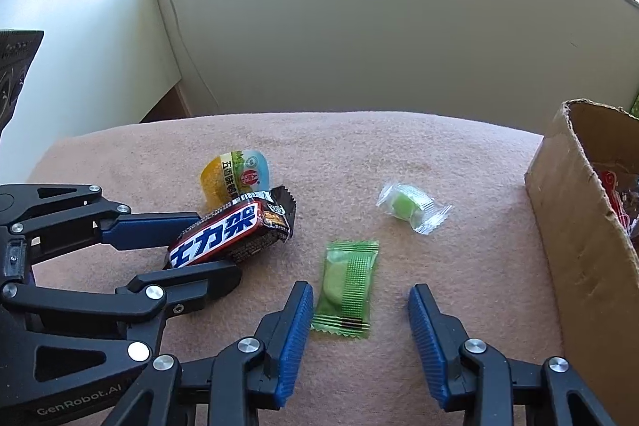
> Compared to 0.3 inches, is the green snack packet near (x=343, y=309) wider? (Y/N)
Y.
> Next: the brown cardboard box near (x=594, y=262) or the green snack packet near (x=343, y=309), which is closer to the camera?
The brown cardboard box.
